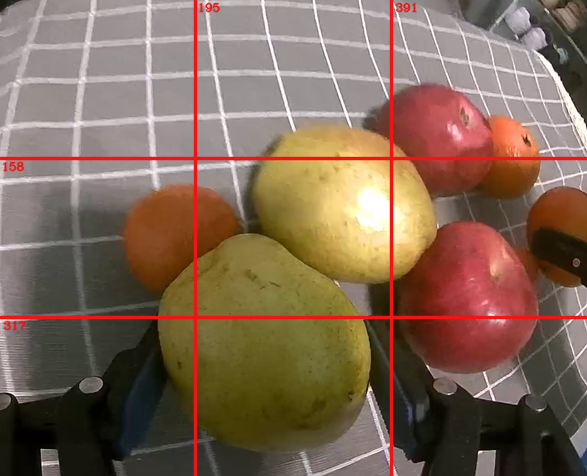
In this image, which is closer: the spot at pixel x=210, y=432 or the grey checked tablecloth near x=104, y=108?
the spot at pixel x=210, y=432
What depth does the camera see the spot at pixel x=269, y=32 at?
approximately 8.0 inches
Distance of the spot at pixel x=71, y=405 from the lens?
approximately 2.3 inches
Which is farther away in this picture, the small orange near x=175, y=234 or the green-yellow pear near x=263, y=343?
the small orange
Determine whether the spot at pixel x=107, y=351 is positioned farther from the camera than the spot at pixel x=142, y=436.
yes
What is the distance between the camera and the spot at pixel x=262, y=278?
approximately 3.4 inches
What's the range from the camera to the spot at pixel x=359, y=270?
approximately 5.0 inches
